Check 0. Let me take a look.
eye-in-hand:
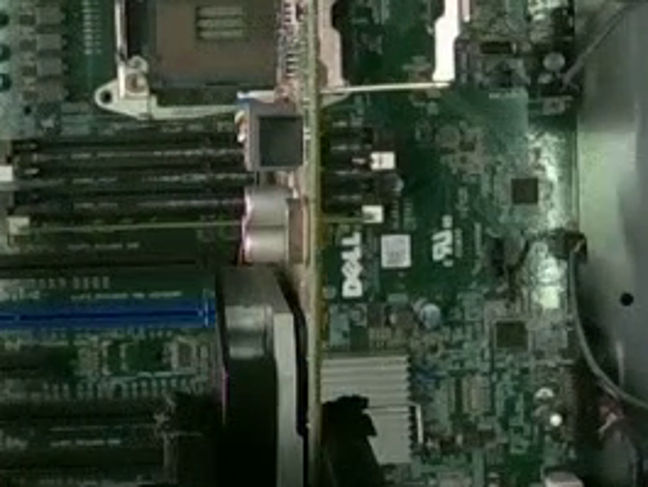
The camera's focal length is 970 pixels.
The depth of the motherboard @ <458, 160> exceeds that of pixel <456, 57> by 0.056 m.
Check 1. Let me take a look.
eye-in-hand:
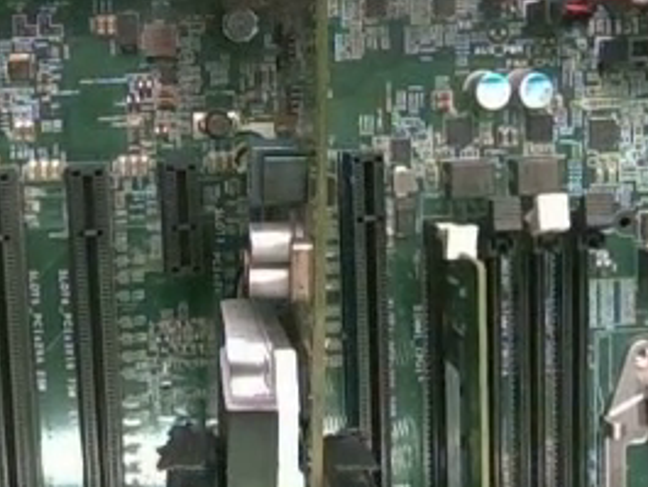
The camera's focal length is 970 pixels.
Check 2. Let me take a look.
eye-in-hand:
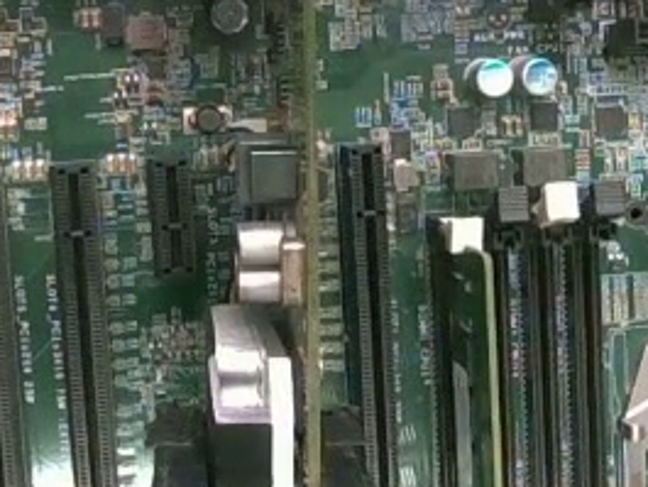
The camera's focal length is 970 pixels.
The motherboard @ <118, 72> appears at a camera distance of 0.203 m.
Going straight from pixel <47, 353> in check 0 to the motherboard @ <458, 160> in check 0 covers 0.186 m.
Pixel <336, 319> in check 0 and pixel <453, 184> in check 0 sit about 0.073 m from each other.
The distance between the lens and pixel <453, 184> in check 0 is 0.402 m.
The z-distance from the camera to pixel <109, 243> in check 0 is 0.389 m.
